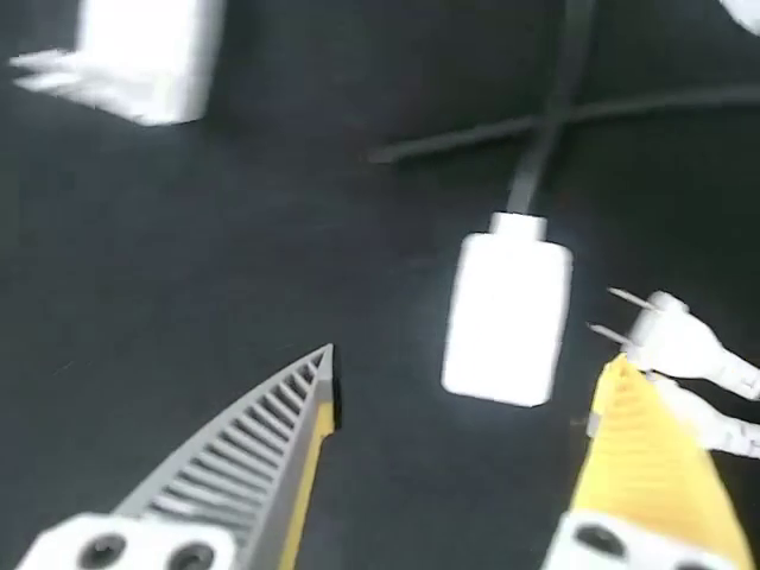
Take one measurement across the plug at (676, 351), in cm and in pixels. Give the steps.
Physical span: about 1.9 cm
Opposite edges: (660, 372), (700, 322)
Apparent span = sqrt((700 - 660)^2 + (372 - 322)^2) = 64 px
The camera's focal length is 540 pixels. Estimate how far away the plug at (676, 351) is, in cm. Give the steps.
Distance = focal length * physical span / apparent span = 540 * 1.9 / 64 = 16.0 cm
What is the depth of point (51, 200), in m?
0.197
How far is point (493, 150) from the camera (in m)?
0.171
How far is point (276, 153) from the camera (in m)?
0.182
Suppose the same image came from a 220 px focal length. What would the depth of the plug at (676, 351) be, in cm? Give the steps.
Distance = focal length * physical span / apparent span = 220 * 1.9 / 64 = 6.5 cm
